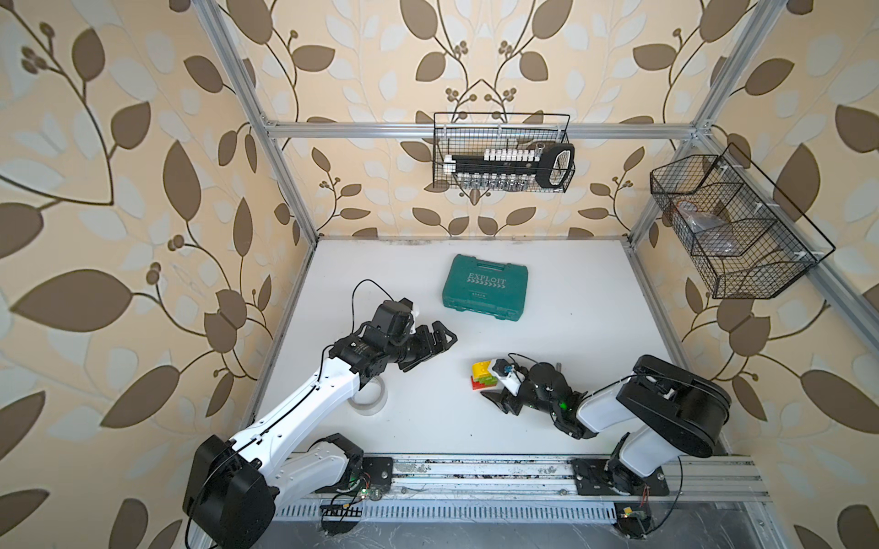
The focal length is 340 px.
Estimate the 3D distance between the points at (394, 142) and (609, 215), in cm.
77.0
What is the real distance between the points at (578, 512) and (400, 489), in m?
0.385
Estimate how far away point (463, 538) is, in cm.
69.0
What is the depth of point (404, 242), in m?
1.223
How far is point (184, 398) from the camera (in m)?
0.691
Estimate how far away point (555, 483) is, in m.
0.753
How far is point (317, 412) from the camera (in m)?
0.483
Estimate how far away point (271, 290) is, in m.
1.014
